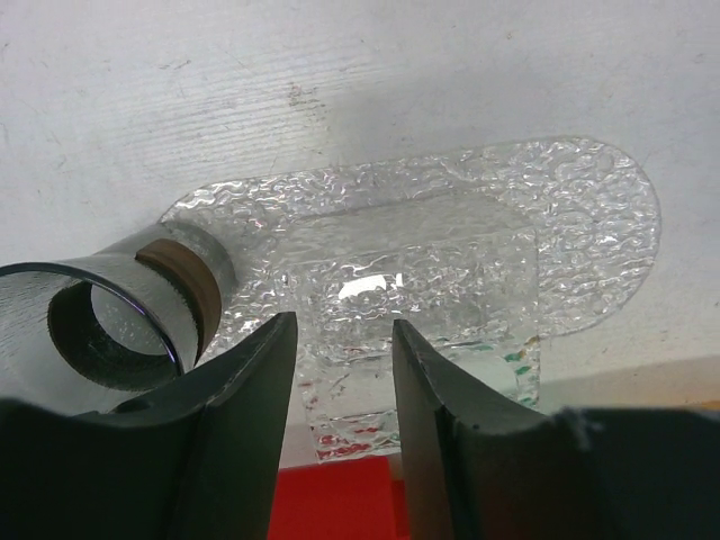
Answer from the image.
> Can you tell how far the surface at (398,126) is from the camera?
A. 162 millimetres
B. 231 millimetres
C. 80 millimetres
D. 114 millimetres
B. 231 millimetres
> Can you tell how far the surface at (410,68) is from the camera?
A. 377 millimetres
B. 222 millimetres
B. 222 millimetres
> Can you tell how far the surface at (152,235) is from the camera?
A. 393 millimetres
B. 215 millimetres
B. 215 millimetres
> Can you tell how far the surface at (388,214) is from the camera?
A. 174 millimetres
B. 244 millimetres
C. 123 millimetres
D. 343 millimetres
B. 244 millimetres
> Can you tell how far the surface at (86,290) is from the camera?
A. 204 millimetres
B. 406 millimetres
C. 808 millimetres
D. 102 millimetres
A. 204 millimetres
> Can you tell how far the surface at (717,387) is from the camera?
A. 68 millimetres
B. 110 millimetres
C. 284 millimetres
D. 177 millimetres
C. 284 millimetres
